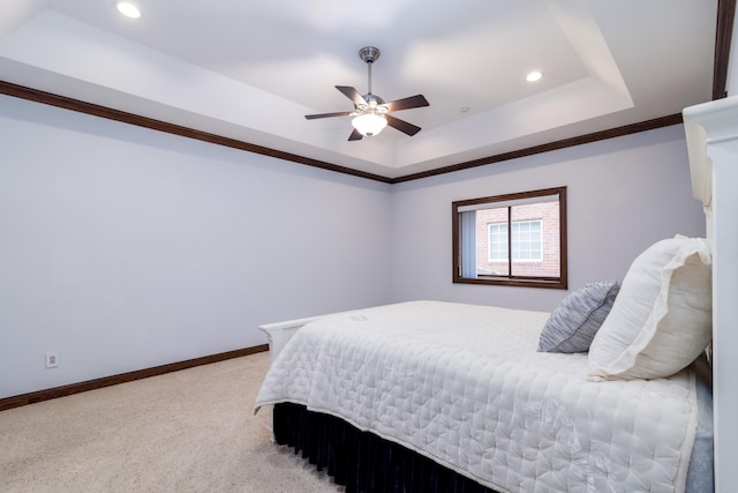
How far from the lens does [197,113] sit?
319cm

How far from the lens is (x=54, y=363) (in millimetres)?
2828

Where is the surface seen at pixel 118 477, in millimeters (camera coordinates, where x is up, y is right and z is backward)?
(-1176, -1279, -1783)

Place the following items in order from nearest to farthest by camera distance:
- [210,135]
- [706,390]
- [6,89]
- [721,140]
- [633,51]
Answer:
[721,140], [706,390], [633,51], [6,89], [210,135]

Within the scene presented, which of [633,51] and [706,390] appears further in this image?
[633,51]

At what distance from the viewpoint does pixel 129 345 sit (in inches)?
126

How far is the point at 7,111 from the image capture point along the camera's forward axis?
2.69 m

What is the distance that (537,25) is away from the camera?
254cm

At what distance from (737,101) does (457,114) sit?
146 inches

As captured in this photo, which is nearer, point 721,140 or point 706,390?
point 721,140

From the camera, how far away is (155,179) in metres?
3.39

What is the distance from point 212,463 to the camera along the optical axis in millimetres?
1887

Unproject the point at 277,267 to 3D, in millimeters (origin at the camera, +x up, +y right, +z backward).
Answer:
(-254, -1122, -4277)

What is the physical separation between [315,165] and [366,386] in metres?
3.56

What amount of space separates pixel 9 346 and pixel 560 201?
5.22 meters

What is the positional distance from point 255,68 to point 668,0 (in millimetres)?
2914

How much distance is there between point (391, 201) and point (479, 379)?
4.62 m

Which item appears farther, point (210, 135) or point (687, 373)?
point (210, 135)

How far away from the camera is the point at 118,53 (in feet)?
8.99

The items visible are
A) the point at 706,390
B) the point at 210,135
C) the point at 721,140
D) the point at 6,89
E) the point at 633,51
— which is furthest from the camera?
the point at 210,135

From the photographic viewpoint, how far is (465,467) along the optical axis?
127cm

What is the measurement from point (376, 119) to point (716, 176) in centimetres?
233

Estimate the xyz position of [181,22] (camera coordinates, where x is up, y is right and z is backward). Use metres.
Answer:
(1.62, -1.36, -2.53)
